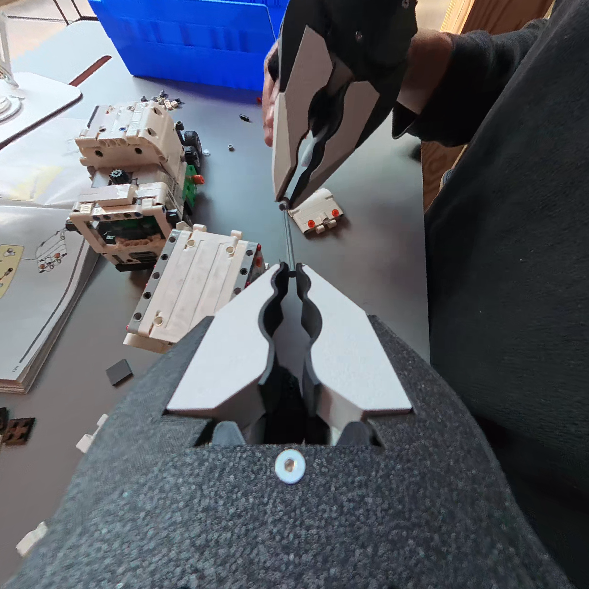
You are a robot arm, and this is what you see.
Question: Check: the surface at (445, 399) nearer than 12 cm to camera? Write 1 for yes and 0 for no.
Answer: 1

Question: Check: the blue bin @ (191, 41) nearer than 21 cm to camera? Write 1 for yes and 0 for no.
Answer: 0

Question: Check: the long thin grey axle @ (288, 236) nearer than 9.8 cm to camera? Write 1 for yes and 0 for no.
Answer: 0

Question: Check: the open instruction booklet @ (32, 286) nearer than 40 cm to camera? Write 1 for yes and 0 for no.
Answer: 1

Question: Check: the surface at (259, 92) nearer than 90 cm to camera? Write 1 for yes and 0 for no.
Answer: 1

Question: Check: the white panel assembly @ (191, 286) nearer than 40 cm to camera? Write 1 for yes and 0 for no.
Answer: 1

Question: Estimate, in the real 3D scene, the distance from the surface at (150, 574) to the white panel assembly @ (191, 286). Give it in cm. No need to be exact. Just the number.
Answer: 16

